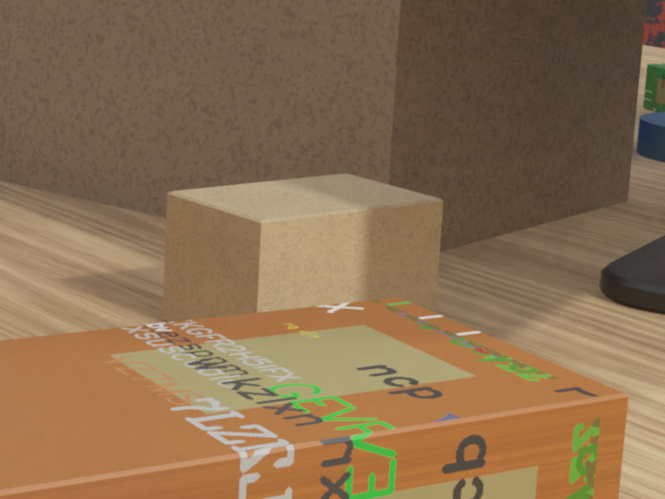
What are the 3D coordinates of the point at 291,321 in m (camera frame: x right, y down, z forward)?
(-0.011, 0.019, 0.468)

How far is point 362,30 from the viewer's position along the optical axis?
0.679m

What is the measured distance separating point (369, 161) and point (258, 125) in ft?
0.180

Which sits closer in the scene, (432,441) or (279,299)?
(432,441)

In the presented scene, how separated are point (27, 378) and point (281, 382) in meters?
0.058

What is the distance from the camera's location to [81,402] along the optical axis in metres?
0.393

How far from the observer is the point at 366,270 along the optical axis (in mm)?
584

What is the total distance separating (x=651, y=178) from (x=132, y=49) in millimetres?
295

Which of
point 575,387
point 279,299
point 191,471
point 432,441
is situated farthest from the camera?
point 279,299

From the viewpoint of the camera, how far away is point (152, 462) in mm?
359

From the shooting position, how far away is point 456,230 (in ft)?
2.388

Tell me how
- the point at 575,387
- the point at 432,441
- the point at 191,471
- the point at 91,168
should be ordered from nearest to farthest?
1. the point at 191,471
2. the point at 432,441
3. the point at 575,387
4. the point at 91,168

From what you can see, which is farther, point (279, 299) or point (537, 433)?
point (279, 299)

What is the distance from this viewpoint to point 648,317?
2.096 feet

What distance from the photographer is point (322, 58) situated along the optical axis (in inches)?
27.24

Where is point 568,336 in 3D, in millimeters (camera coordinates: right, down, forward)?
(79, 29, 608)

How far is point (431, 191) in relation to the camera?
70.7 centimetres

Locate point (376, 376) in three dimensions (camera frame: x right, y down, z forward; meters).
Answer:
(0.010, 0.030, 0.425)

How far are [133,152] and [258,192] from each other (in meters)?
0.177

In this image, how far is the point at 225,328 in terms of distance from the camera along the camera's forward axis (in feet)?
1.501

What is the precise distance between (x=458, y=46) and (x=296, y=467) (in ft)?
1.168

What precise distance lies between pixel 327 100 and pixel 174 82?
7.8 centimetres

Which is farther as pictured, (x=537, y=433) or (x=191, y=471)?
(x=537, y=433)
